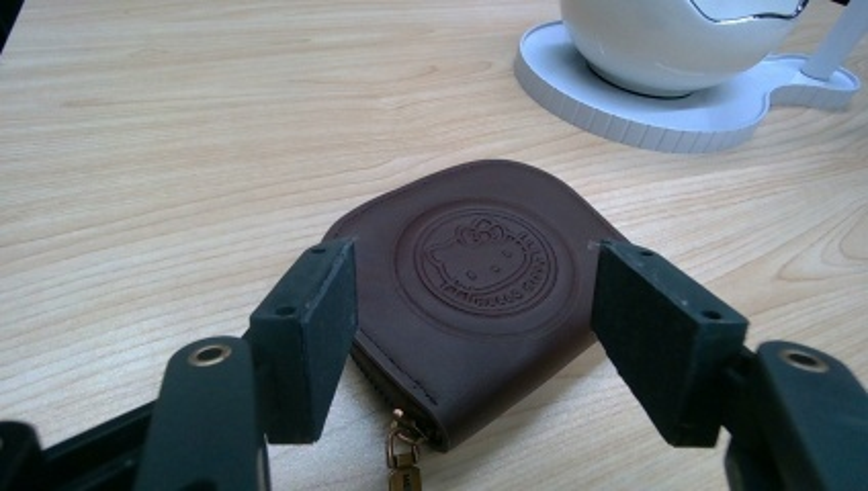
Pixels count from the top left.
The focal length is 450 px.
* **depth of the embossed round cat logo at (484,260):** 0.151 m.
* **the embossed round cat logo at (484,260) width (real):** 0.047 m.
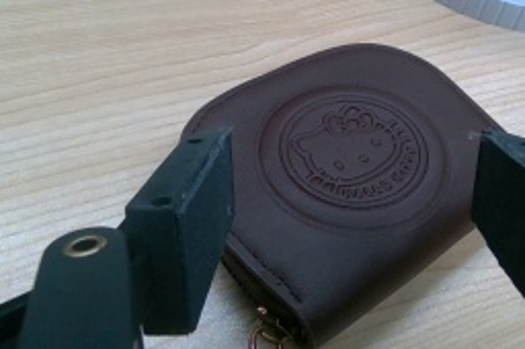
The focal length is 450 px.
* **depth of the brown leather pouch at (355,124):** 0.153 m.
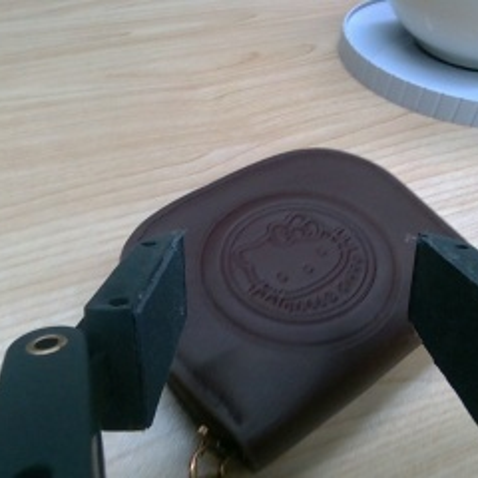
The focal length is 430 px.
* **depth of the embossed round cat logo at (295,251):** 0.139 m.
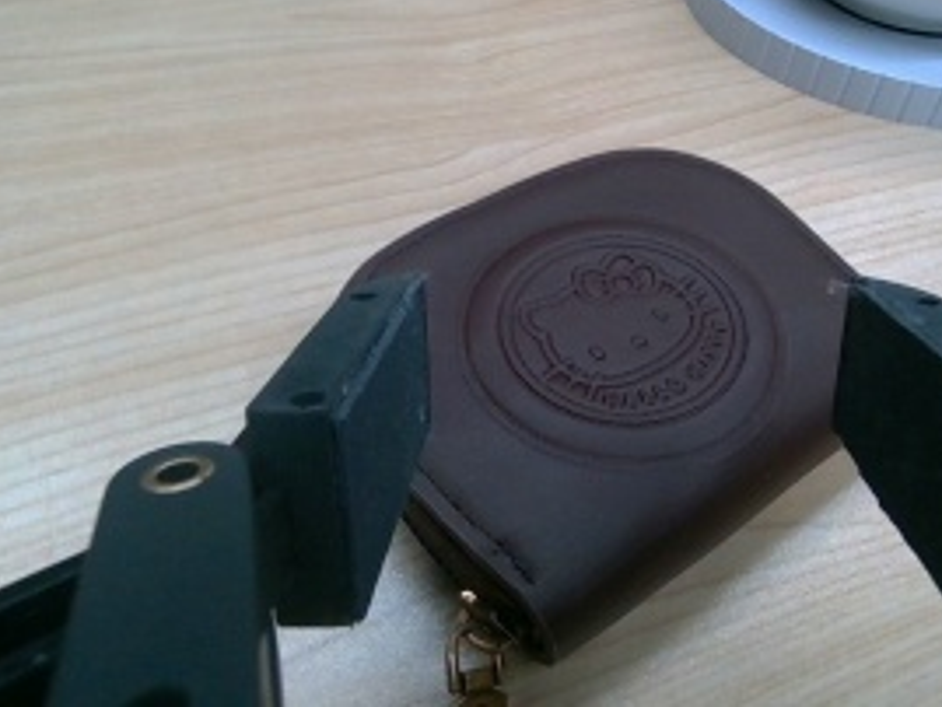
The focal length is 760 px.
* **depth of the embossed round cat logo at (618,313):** 0.151 m.
